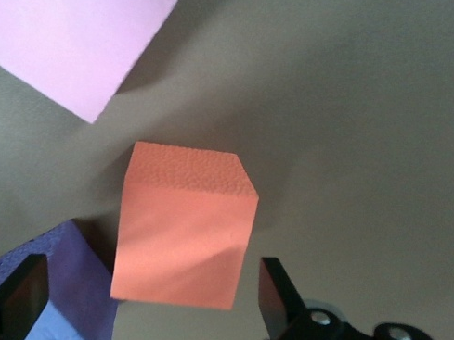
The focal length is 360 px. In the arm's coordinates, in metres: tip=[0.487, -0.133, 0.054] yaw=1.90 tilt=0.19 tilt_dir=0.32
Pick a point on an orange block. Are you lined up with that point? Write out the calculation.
Orange block: pixel (183, 229)
Going straight down, the gripper lands at: (154, 272)
Offset right in the image ≈ 0.013 m
Offset up in the image ≈ 0.023 m
Image right, in the arm's axes = (cos(yaw), sin(yaw)) = (cos(1.90), sin(1.90)) = (-0.323, 0.946)
Image up, in the arm's axes = (-sin(yaw), cos(yaw)) = (-0.946, -0.323)
Move = offset right × image right + offset up × image up = 0.013 × (-0.323, 0.946) + 0.023 × (-0.946, -0.323) = (-0.026, 0.005) m
Goal = tip + move = (0.487, -0.133) + (-0.026, 0.005) = (0.461, -0.128) m
Length of the move = √((-0.026)² + 0.005²) = 0.026 m
Lined up (within 0.02 m)? 0.026 ≥ 0.02, so no
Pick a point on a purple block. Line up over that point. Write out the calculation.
Purple block: pixel (62, 294)
Going straight down, the gripper lands at: (154, 272)
Offset right in the image ≈ -0.049 m
Offset up in the image ≈ -0.021 m
Image right, in the arm's axes = (cos(yaw), sin(yaw)) = (cos(1.90), sin(1.90)) = (-0.323, 0.946)
Image up, in the arm's axes = (-sin(yaw), cos(yaw)) = (-0.946, -0.323)
Move = offset right × image right + offset up × image up = -0.049 × (-0.323, 0.946) + (-0.021) × (-0.946, -0.323) = (0.036, -0.040) m
Goal = tip + move = (0.487, -0.133) + (0.036, -0.040) = (0.523, -0.173) m
Length of the move = √(0.036² + (-0.040)²) = 0.054 m
Lined up before the move (within 0.02 m)? 0.054 ≥ 0.02, so no
